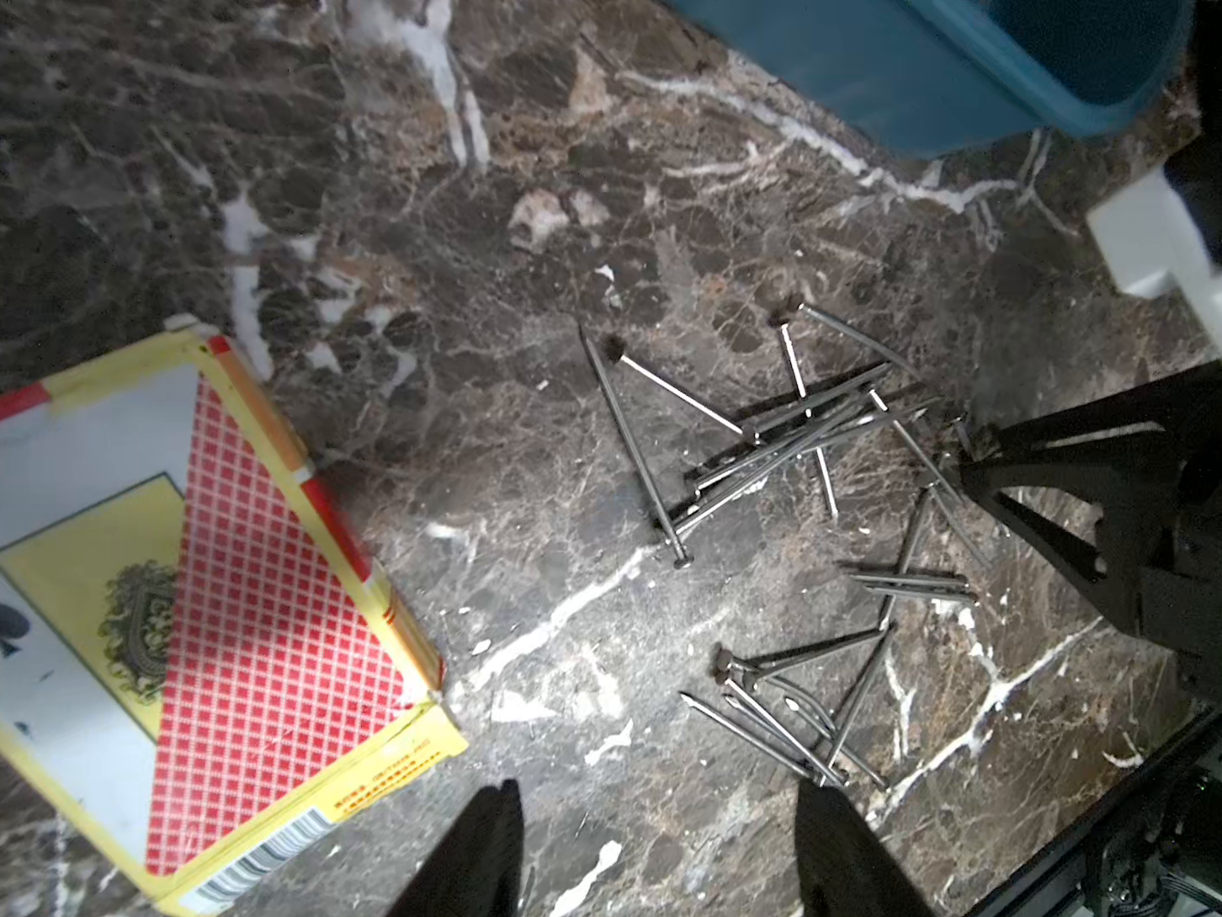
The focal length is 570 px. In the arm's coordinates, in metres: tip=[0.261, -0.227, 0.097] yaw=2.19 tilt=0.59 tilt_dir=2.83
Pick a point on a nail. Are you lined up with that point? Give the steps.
Nail: pixel (595, 355)
Going straight down, the gripper lands at: (529, 639)
Error right in the image ≈ 0.021 m
Error up in the image ≈ 0.077 m
Image right, in the arm's axes = (cos(yaw), sin(yaw)) = (cos(2.19), sin(2.19)) = (-0.580, 0.814)
Image up, in the arm's axes = (-sin(yaw), cos(yaw)) = (-0.814, -0.580)
Move = error right × image right + error up × image up = 0.021 × (-0.580, 0.814) + 0.077 × (-0.814, -0.580) = (-0.075, -0.028) m
Goal = tip + move = (0.261, -0.227) + (-0.075, -0.028) = (0.186, -0.255) m
Length of the move = √((-0.075)² + (-0.028)²) = 0.080 m
Lined up (within 0.02 m)? 0.080 ≥ 0.02, so no
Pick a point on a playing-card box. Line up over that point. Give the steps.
Playing-card box: pixel (124, 580)
Going straight down, the gripper lands at: (529, 639)
Error right in the image ≈ -0.082 m
Error up in the image ≈ 0.033 m
Image right, in the arm's axes = (cos(yaw), sin(yaw)) = (cos(2.19), sin(2.19)) = (-0.580, 0.814)
Image up, in the arm's axes = (-sin(yaw), cos(yaw)) = (-0.814, -0.580)
Move = error right × image right + error up × image up = -0.082 × (-0.580, 0.814) + 0.033 × (-0.814, -0.580) = (0.021, -0.086) m
Goal = tip + move = (0.261, -0.227) + (0.021, -0.086) = (0.282, -0.313) m
Length of the move = √(0.021² + (-0.086)²) = 0.089 m
Lined up already (within 0.02 m)? 0.089 ≥ 0.02, so no
